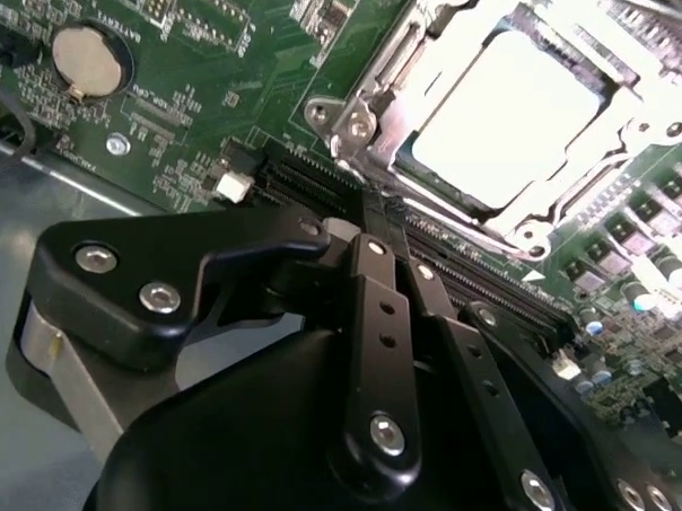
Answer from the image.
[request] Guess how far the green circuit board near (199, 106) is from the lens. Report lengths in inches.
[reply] Looks like 5.5 in.
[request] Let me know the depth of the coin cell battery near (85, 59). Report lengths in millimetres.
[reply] It's roughly 128 mm from the lens.
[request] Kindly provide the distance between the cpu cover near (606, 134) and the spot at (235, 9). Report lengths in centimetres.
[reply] My estimate is 11.4 cm.
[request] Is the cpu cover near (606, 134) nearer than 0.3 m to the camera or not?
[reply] yes
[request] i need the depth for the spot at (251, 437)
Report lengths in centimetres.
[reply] Looks like 6.3 cm.
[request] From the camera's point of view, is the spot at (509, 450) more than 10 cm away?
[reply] no
